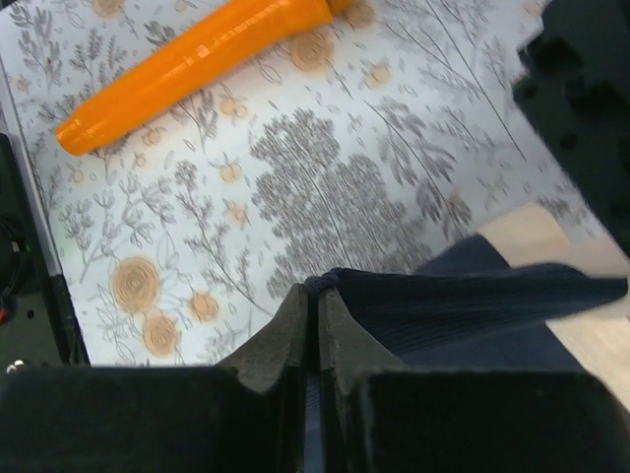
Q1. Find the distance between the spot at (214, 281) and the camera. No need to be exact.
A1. 11 in

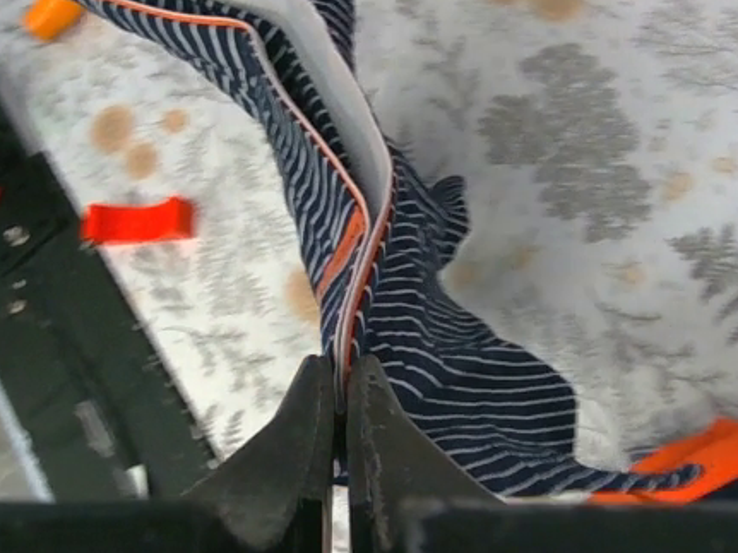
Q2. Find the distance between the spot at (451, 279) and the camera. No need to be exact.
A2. 18 in

